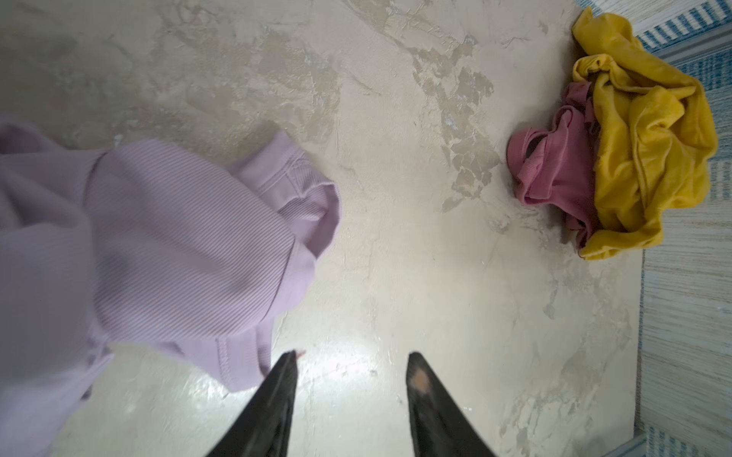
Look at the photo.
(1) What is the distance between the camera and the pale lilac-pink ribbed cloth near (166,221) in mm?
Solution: about 137 millimetres
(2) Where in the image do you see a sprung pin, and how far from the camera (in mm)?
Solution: sprung pin not found
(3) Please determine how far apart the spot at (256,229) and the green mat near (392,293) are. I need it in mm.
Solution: not found
